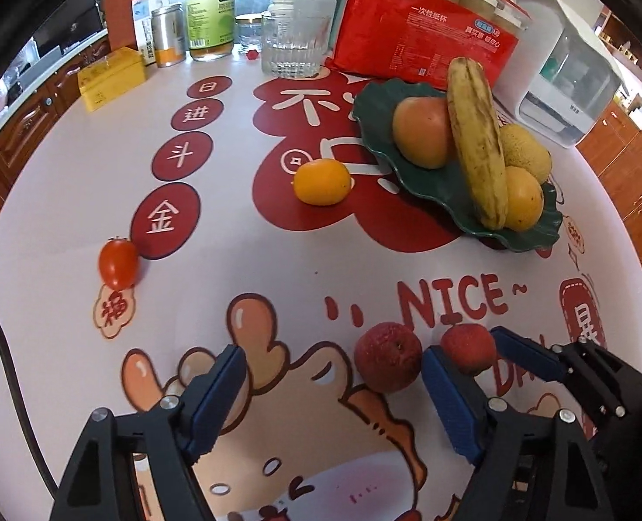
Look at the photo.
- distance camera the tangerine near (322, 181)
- Depth: 157 mm.
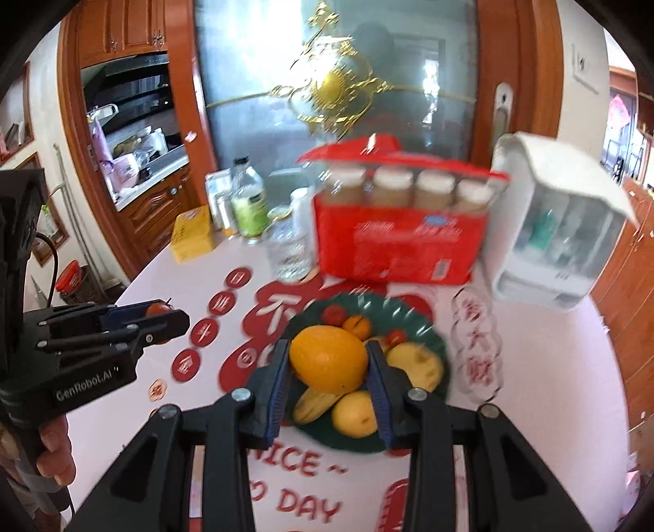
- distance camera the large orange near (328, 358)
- Depth: 103 mm.
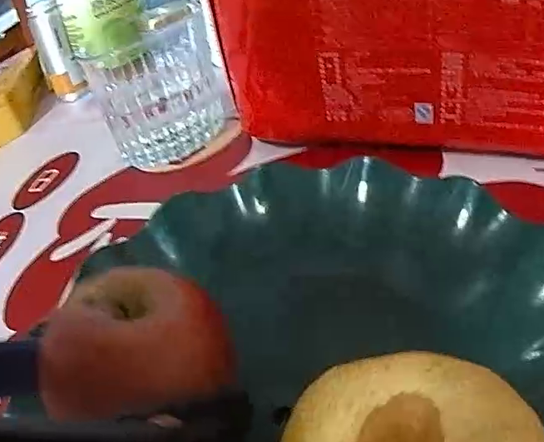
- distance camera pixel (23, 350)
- Depth: 155 mm.
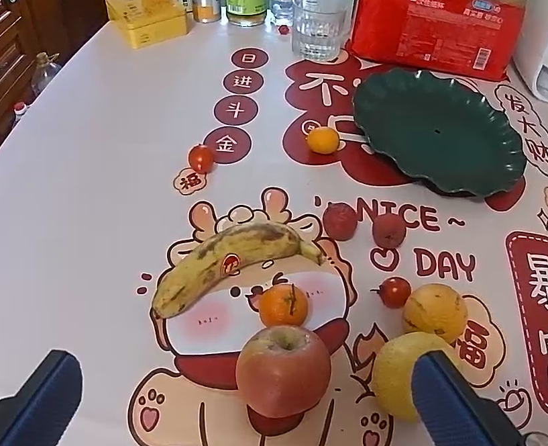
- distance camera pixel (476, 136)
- Depth: 497 mm.
